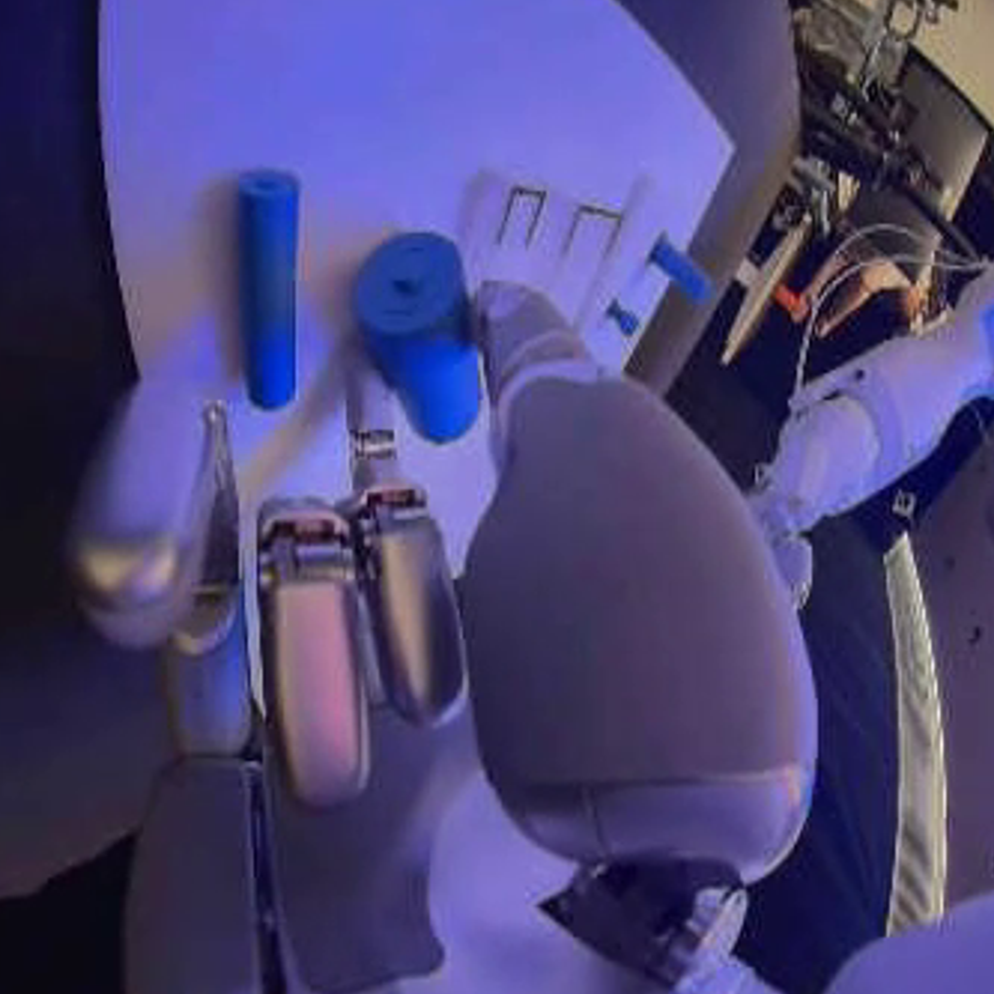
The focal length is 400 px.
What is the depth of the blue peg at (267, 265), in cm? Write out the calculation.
Actual size ≈ 5.1 cm
Edges: (267, 171), (267, 410)
Apparent size = 410 − 171 = 239 px
Distance from the camera = focal length × actual size ÷ apparent size = 400 × 5.1 ÷ 239 = 8.5 cm
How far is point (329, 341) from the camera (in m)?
0.123
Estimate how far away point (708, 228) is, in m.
0.336
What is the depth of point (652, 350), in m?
0.439
